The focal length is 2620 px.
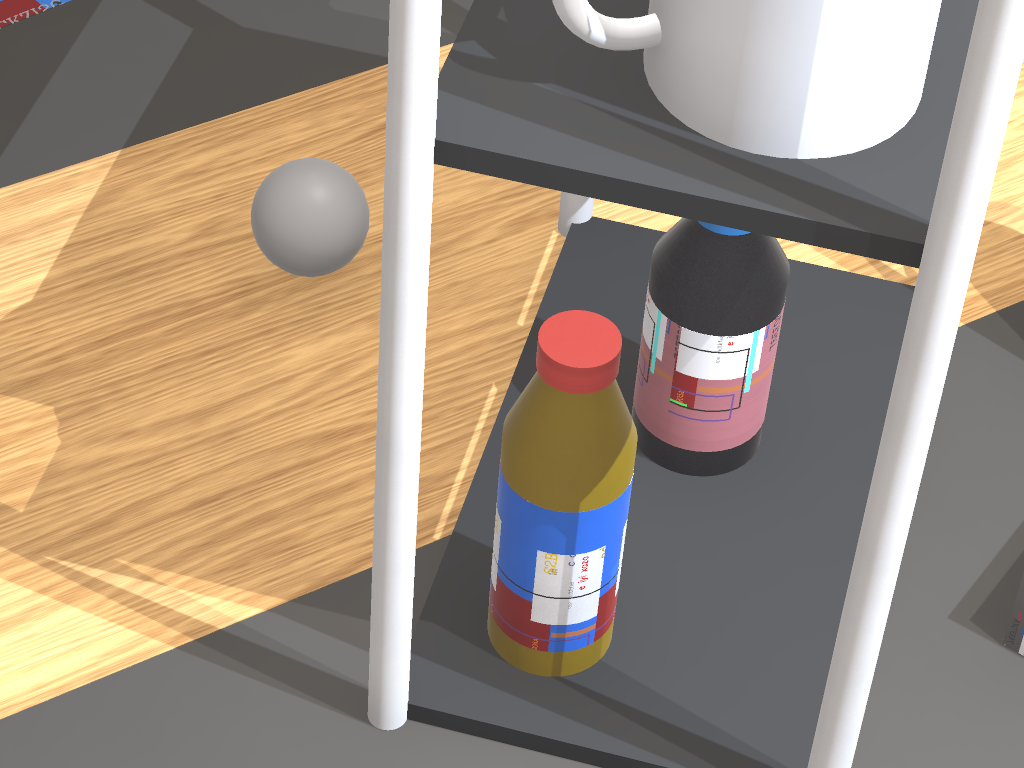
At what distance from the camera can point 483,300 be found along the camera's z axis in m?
1.192

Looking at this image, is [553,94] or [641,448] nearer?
[553,94]

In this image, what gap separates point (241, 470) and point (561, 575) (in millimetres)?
186

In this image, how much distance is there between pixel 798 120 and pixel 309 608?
1.135 feet

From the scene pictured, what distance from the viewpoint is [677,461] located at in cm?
110.3

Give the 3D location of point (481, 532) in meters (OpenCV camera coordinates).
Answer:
(-0.013, 0.061, 1.077)

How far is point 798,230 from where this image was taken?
0.802m

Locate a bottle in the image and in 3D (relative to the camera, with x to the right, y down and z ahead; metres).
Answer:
(708,346), at (0.079, -0.015, 1.054)

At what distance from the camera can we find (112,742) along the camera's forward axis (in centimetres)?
100.2

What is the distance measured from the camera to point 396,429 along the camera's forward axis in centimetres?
89.7

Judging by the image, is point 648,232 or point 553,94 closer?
point 553,94

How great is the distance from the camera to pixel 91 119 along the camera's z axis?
4.163 ft

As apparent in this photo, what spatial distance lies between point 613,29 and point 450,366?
0.362m

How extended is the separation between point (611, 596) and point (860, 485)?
0.153m

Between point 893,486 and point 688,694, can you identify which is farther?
point 688,694

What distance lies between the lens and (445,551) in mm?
1068

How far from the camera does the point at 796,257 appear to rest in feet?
4.022

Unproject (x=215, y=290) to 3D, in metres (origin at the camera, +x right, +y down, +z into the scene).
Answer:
(-0.134, -0.042, 1.186)
